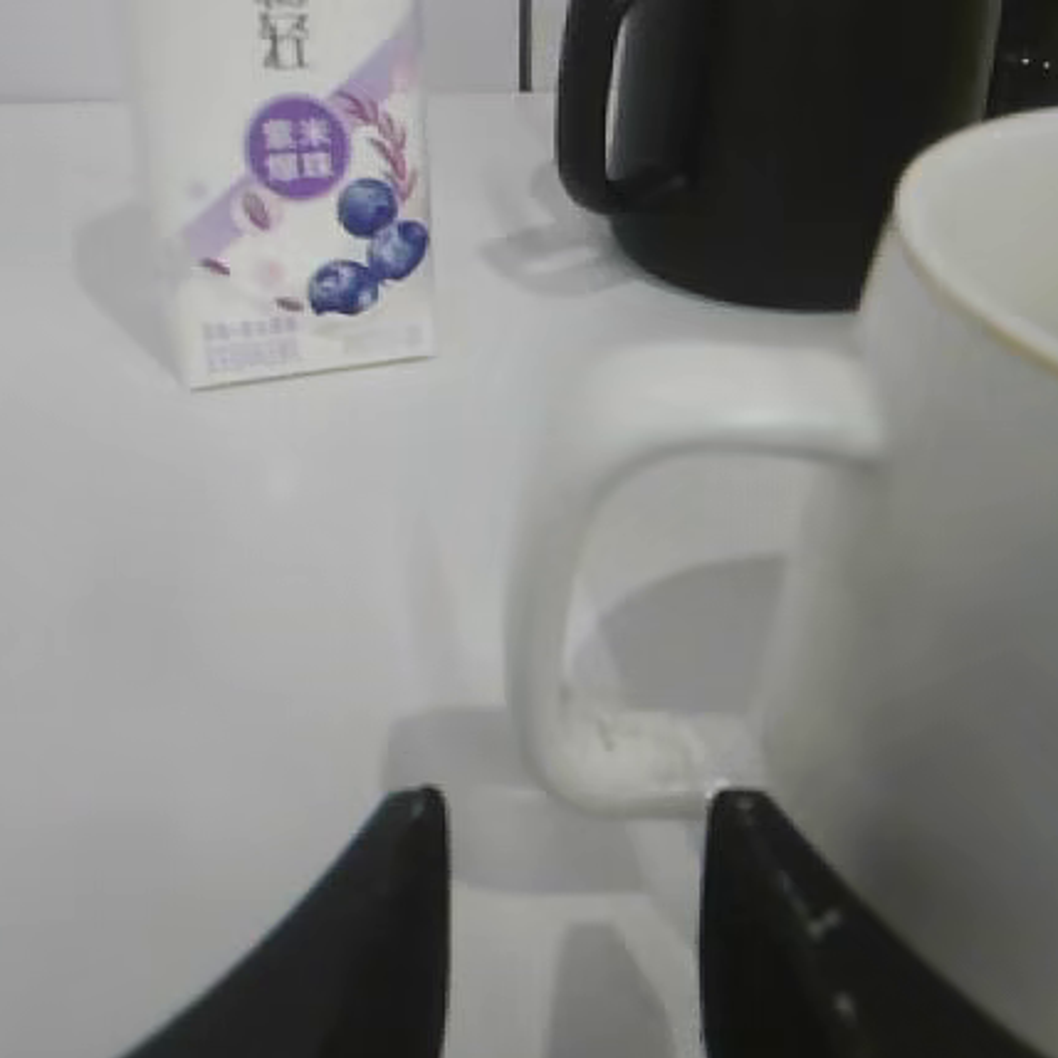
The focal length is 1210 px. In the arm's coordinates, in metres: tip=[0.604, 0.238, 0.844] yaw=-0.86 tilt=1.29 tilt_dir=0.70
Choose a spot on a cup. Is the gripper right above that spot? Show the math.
Cup: at (1044, 718)
Spot straight below the gripper: (559, 1048)
Gap right in the picture: about 0.035 m
Gap up in the picture: about -0.005 m (measured in the arm's xy plane; from this camera angle, the point appears above the landing spot)
Picture right, in the arm's axes = (cos(yaw), sin(yaw)) = (cos(-0.86), sin(-0.86)) = (0.652, -0.758)
Picture up, in the arm's axes = (-sin(yaw), cos(yaw)) = (0.758, 0.652)
Move = gap right * picture right + gap up * picture up = 0.035 * (0.652, -0.758) + (-0.005) * (0.758, 0.652) = (0.019, -0.030) m
Goal = tip + move = (0.604, 0.238) + (0.019, -0.030) = (0.623, 0.208) m
Length of the move = sqrt(0.019^2 + (-0.030)^2) = 0.036 m
Lined up (within 0.02 m)? 0.036 >= 0.02, so no
